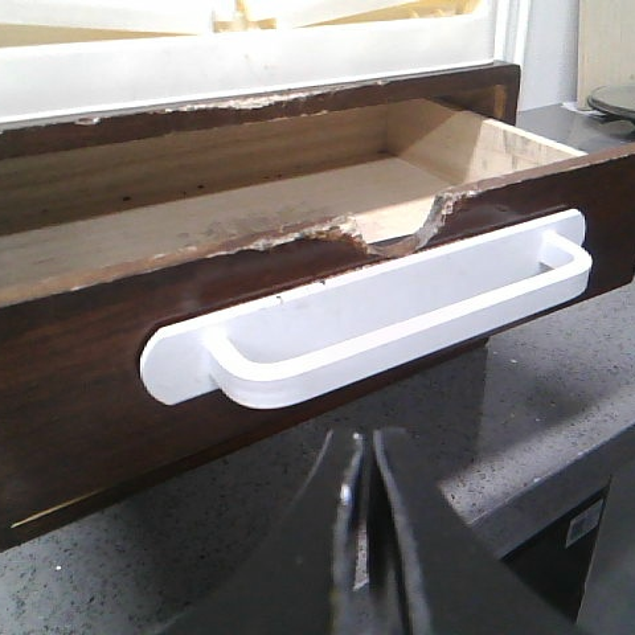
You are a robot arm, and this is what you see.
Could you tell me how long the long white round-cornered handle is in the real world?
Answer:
Approx. 180 mm.
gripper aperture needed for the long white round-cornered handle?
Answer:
Approx. 39 mm.
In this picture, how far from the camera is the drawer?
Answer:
Approx. 235 mm.
